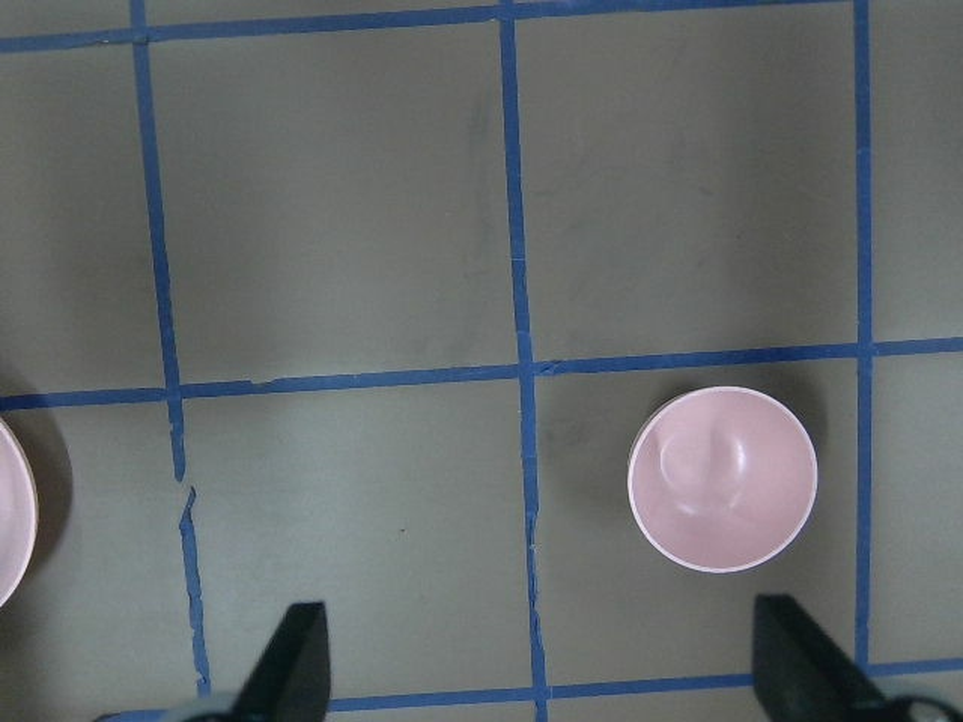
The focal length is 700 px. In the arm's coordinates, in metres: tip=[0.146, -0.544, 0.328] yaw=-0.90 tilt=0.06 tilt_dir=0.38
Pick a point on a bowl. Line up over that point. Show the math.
Bowl: at (724, 458)
Going straight down, the gripper lands at: (498, 426)
Gap right in the image ≈ 0.157 m
Gap up in the image ≈ -0.025 m
Image right, in the arm's axes = (cos(yaw), sin(yaw)) = (cos(-0.90), sin(-0.90)) = (0.622, -0.783)
Image up, in the arm's axes = (-sin(yaw), cos(yaw)) = (0.783, 0.622)
Move = gap right × image right + gap up × image up = 0.157 × (0.622, -0.783) + (-0.025) × (0.783, 0.622) = (0.078, -0.138) m
Target = tip + move = (0.146, -0.544) + (0.078, -0.138) = (0.224, -0.682) m
Length of the move = √(0.078² + (-0.138)²) = 0.159 m
Lined up already (within 0.02 m)? 0.159 ≥ 0.02, so no
